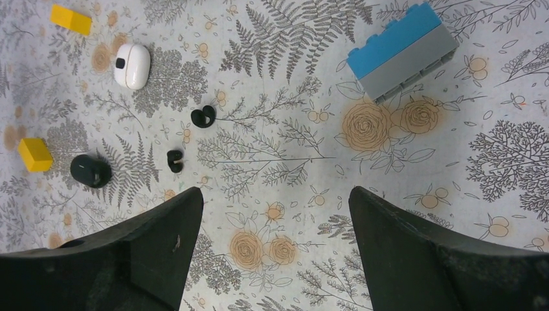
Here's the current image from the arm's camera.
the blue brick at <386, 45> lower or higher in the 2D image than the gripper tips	higher
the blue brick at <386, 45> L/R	right
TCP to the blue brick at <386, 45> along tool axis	10.8 cm
